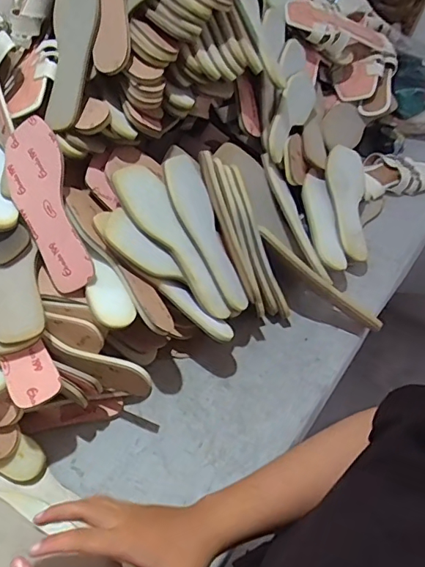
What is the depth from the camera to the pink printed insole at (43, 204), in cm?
61.2
